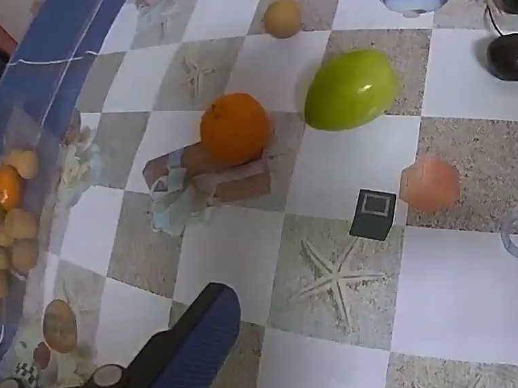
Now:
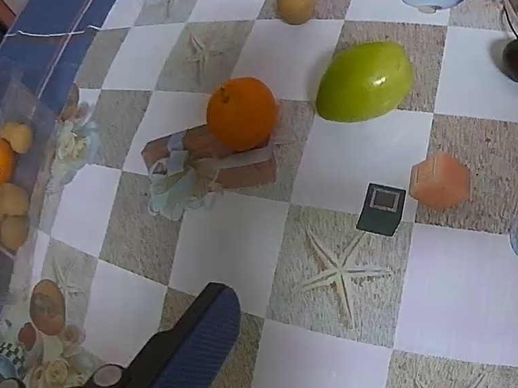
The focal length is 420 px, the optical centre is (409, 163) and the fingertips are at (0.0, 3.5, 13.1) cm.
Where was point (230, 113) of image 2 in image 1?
[222, 129]
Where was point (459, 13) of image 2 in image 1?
[443, 15]
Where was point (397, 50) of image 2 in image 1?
[382, 57]
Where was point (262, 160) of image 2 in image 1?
[257, 173]
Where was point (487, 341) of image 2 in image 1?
[483, 339]
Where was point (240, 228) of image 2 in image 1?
[239, 240]
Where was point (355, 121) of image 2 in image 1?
[345, 129]
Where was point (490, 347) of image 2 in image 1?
[486, 345]
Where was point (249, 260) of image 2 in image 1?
[248, 270]
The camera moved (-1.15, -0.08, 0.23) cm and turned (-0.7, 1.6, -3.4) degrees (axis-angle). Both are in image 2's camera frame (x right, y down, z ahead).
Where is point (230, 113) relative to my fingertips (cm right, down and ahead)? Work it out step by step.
Match in image 1: (222, 129)
Lens distortion: too large to triangulate
Estimated depth ≈ 20.2 cm
Right of the camera ≈ -9.3 cm
Down from the camera ≈ -2.6 cm
Offset = (right, down, depth) − fingertips = (-9.3, -2.6, 20.2) − (0.0, 3.5, 13.1) = (-9.3, -6.1, 7.1) cm
Is that point where the fingertips would close? no
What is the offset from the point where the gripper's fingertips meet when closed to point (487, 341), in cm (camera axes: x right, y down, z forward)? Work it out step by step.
Match in image 1: (483, 339)
Lens distortion: significant, but it mostly cancels in the depth
Without the rotation = (483, 339) rotated by (0.7, -1.6, 3.4) degrees = (460, 336)
Disparity in x = 460 − 487 = -27 px
Pixels from centre = 460 − 409 = 51 px
Depth = (focal length × move right − pixels from centre × move ahead) ÷ disparity = (420 × (-1.15) − 51 × 0.23) ÷ (-27) = (-483 − 11.73) ÷ (-27) = -494.73 ÷ (-27) = 18.3 cm
Right of the camera ≈ 3.7 cm
Down from the camera ≈ 8.4 cm
Offset = (right, down, depth) − fingertips = (3.7, 8.4, 18.3) − (0.0, 3.5, 13.1) = (3.7, 4.9, 5.2) cm
Is that point where the fingertips would close? no
